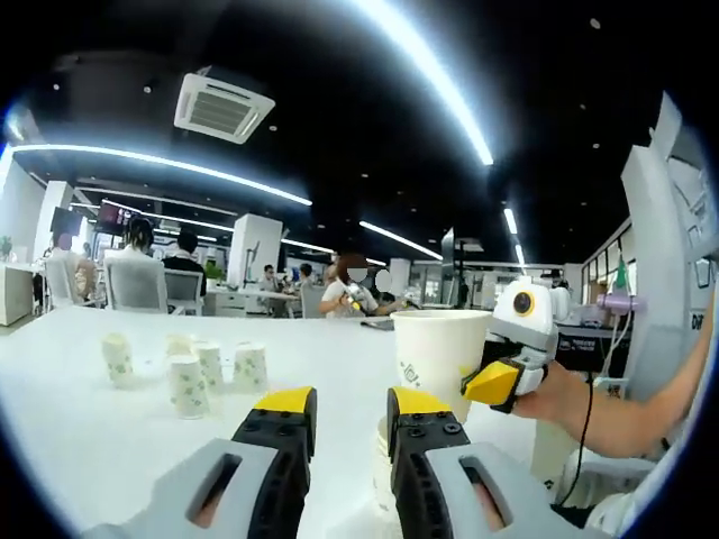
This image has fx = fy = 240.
Operator: Order point (x=488, y=174) and point (x=336, y=483) by distance to the camera: which is closest?
Robot: Point (x=336, y=483).
Operator: Along the viewing direction, how far away is point (x=489, y=284)? Report lengths in m.
Robot: 4.78 m.
Operator: How much depth separates point (x=560, y=331) from point (x=326, y=230)? Report lengths in m.
Robot: 5.48 m.
